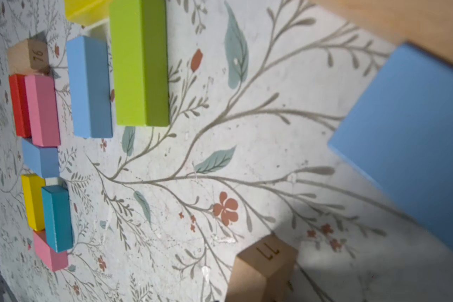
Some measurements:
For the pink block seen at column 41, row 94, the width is 2.7 cm.
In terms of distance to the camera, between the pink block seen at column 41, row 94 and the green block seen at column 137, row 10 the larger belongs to the pink block.
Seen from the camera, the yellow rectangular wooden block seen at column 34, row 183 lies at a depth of 27.2 cm.
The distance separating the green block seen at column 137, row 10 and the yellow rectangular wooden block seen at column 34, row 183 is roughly 26.2 cm.
